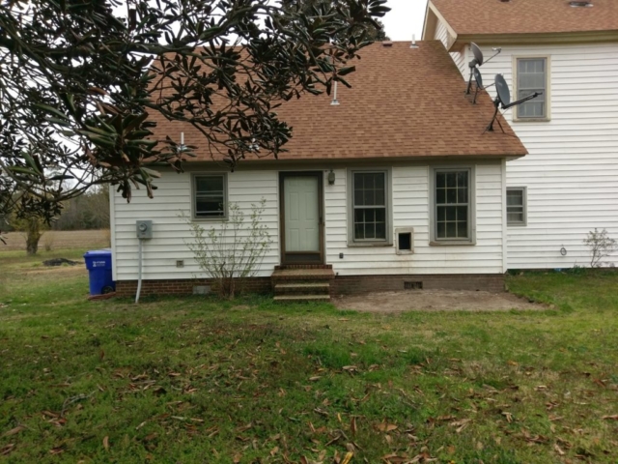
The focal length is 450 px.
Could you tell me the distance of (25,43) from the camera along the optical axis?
3.43 metres

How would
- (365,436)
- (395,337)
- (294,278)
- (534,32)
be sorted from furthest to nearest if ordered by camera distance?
(534,32) → (294,278) → (395,337) → (365,436)

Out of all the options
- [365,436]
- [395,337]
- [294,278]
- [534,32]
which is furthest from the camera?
[534,32]

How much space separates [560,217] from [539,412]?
9021 mm

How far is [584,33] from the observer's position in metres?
11.0

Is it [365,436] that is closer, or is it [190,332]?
[365,436]

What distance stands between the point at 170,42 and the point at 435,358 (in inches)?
164

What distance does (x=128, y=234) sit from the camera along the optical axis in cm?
961

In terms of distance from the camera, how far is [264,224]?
31.6 ft

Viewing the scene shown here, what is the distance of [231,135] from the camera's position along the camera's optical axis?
5.25 metres

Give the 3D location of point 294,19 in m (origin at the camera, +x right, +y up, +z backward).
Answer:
(-0.13, 1.89, -4.01)

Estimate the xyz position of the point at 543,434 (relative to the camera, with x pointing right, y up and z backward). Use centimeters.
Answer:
(181, -156, -346)

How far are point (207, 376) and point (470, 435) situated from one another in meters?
2.59

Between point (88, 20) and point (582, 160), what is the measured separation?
11698 millimetres

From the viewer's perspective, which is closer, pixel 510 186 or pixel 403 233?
pixel 403 233

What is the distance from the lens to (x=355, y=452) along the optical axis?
10.7ft

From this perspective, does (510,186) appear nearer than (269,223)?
No

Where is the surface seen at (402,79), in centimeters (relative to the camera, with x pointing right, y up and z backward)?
(238, 389, -1148)

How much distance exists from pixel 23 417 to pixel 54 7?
334 cm

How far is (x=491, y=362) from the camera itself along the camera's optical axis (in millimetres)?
4965

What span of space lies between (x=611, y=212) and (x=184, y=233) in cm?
1046

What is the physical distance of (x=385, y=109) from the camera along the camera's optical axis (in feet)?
34.3

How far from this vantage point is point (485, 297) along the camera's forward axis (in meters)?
8.76
